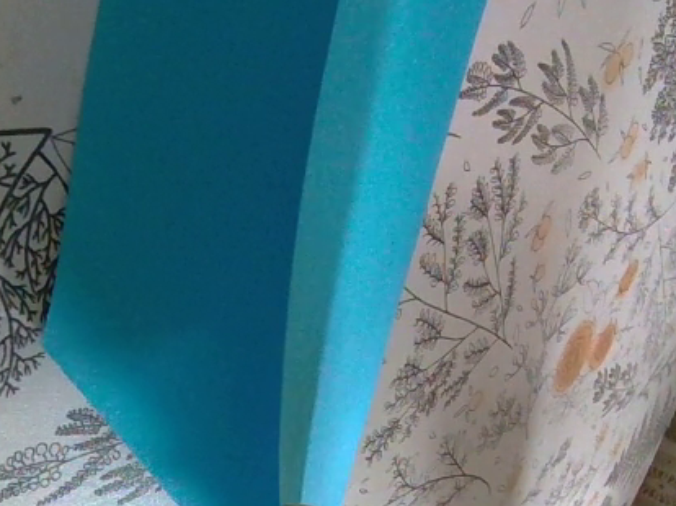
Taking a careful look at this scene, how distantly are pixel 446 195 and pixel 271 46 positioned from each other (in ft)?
0.34

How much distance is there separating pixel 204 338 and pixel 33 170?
0.119 feet

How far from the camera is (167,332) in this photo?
9.4 centimetres

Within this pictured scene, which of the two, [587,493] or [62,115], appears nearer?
[62,115]

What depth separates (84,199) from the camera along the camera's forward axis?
9.7cm

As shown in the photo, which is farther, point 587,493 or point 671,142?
point 587,493

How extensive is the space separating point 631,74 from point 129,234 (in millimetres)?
225

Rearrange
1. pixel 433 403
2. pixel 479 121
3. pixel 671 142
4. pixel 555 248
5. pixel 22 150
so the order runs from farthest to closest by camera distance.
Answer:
pixel 671 142, pixel 555 248, pixel 433 403, pixel 479 121, pixel 22 150

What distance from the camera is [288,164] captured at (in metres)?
0.09

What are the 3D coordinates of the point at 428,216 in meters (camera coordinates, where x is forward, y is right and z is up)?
(0.181, 0.025, 0.010)

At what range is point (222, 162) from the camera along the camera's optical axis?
89 mm

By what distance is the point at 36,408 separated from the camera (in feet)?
0.34

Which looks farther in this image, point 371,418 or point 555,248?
point 555,248

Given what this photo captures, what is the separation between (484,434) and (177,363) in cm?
20.1

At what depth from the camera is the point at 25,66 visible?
0.09 metres

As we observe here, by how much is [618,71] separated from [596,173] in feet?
0.13

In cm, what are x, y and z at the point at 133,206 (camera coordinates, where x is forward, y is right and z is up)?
(9.4, -3.1, 0.7)

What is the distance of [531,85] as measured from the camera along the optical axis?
0.661 ft

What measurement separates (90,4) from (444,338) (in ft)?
0.50

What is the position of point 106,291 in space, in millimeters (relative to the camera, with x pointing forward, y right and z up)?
(97, -36, -6)

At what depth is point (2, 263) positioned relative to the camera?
0.09 metres

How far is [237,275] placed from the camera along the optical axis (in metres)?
0.09

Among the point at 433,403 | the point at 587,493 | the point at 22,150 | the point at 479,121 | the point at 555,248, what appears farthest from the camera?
the point at 587,493
